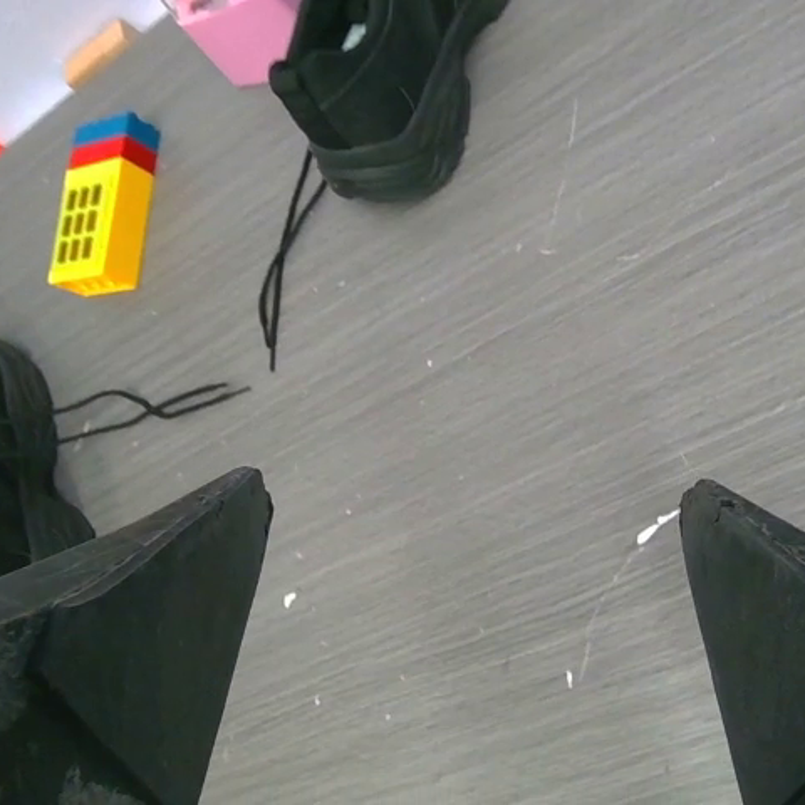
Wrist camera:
<question>If this photo were flipped horizontally, which side would the yellow toy block at (103, 218) be on, right or left?</question>
<answer>Right.</answer>
<question>To crop the shoe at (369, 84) out of this picture while leaving the yellow toy block at (103, 218) in, which edge, left or right, should the crop come from?</question>
<answer>Right.</answer>
